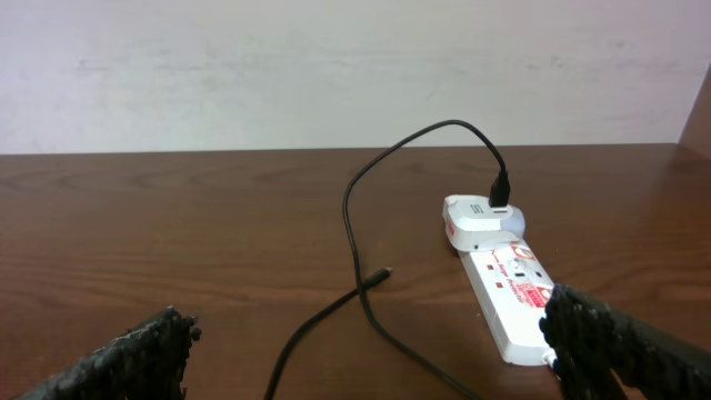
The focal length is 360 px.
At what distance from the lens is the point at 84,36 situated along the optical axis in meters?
0.528

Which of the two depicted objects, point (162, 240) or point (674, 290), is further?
point (162, 240)

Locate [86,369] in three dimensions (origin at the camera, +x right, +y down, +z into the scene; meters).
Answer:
(-0.049, 0.031, 0.065)

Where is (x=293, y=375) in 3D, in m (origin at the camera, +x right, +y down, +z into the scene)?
(-0.042, 0.128, 0.261)

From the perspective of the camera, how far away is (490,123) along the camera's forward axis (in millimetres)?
587

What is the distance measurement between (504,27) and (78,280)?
0.610 m

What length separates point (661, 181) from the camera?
0.497m

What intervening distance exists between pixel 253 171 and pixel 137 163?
0.655 feet

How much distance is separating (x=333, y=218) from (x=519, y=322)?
233 millimetres

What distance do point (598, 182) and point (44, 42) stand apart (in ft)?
2.717

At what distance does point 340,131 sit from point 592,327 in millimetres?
546

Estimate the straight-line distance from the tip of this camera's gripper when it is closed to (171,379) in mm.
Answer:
46

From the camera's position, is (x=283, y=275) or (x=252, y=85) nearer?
(x=283, y=275)

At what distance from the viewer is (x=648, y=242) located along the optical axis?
0.383 metres

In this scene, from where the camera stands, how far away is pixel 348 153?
591mm

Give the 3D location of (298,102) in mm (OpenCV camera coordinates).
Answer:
(-86, -153, 574)

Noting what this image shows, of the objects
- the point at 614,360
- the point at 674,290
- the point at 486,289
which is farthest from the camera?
the point at 674,290

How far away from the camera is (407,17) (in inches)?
20.10

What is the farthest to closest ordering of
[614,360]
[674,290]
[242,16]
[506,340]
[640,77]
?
[640,77]
[242,16]
[674,290]
[506,340]
[614,360]

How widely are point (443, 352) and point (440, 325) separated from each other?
27 mm

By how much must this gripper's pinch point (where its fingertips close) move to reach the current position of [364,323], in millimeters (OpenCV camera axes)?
(11, 69, 204)

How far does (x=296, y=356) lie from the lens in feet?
0.900

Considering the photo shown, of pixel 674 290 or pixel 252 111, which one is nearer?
pixel 674 290

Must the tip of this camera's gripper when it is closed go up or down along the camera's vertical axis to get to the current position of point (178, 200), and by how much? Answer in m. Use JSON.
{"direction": "up", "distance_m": 0.032}

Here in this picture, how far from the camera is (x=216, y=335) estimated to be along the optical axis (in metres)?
0.292

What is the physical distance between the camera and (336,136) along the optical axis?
23.69 inches

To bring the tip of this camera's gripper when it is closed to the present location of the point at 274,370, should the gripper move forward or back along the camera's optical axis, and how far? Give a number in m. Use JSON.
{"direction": "forward", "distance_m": 0.169}
